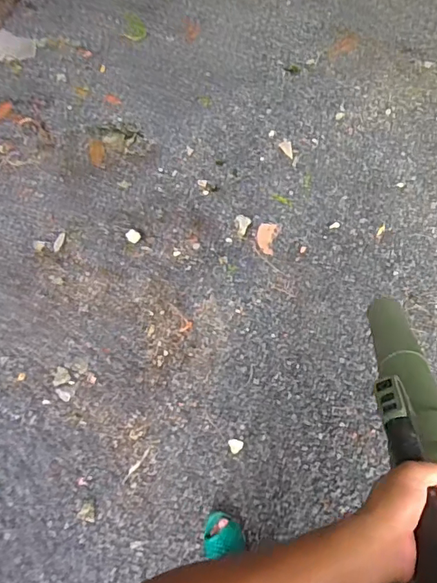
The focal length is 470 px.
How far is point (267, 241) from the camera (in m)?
1.765
